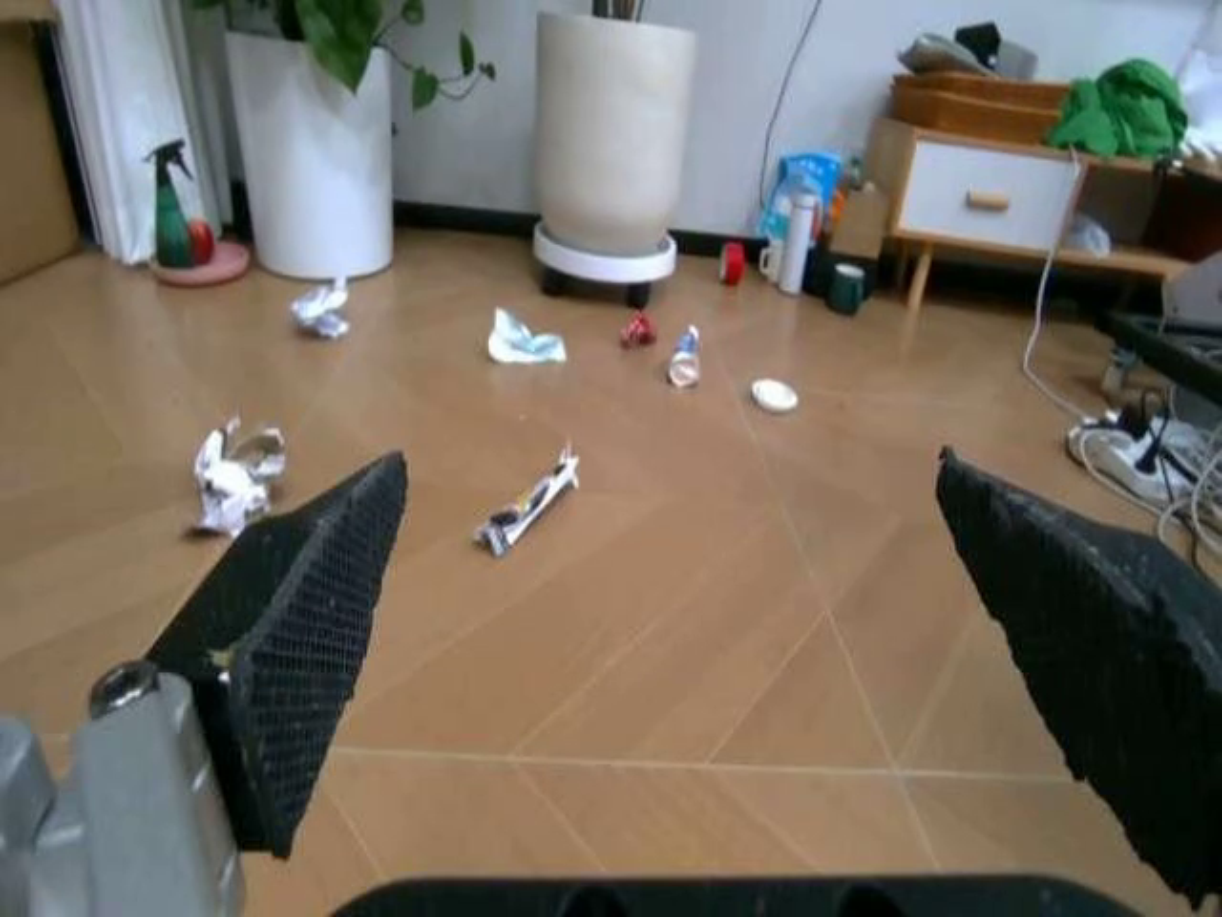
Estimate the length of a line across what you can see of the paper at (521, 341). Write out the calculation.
Physical size ≈ 15.6 cm
Edge pixels: (492, 334), (564, 352)
Size in pixels = √((564 − 492)² + (352 − 334)²) = 74 px
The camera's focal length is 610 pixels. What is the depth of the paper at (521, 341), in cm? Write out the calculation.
Depth = focal length × physical size ÷ size in pixels = 610 × 15.6 ÷ 74 = 128.6 cm
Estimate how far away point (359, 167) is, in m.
1.505
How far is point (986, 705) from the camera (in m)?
0.726
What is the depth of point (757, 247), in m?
2.059
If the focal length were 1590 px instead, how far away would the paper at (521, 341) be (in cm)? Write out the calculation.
Depth = focal length × physical size ÷ size in pixels = 1590 × 15.6 ÷ 74 = 335.2 cm
